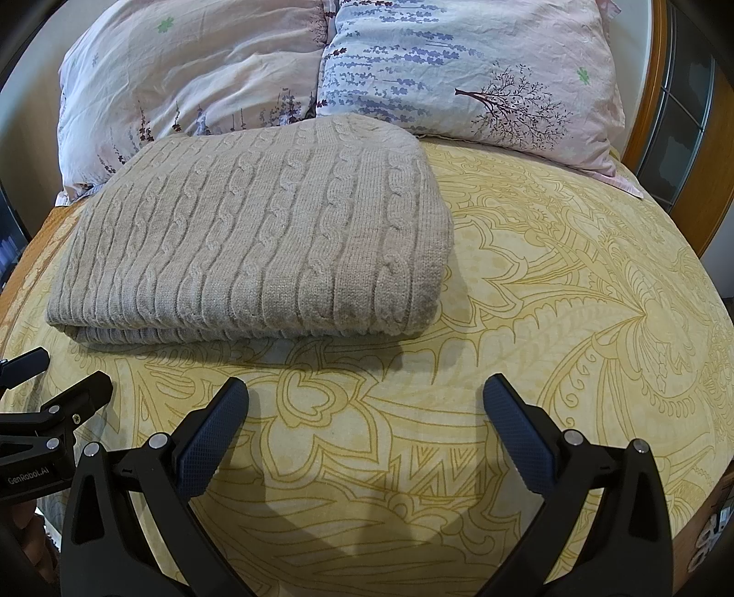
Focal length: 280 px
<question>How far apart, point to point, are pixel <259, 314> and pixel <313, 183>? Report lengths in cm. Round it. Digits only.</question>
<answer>7</answer>
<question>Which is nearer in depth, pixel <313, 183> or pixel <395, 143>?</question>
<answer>pixel <313, 183></answer>
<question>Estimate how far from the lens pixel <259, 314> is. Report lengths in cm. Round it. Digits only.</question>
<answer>10</answer>
